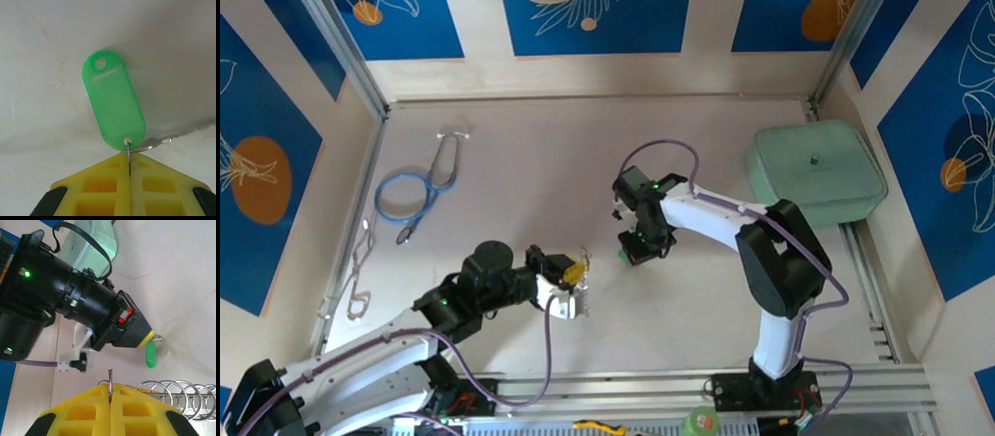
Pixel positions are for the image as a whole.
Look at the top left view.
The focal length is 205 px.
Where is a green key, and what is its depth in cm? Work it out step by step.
Location: (113, 101)
Edge pixels: (97, 51), (126, 137)
Apparent size = √((126 - 97)² + (137 - 51)²) = 91 px
Real size ≈ 4.4 cm
Depth = focal length · real size / apparent size = 205 · 4.4 / 91 = 9.9 cm
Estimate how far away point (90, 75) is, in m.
0.10
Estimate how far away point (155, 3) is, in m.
0.09
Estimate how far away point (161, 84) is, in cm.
10.2
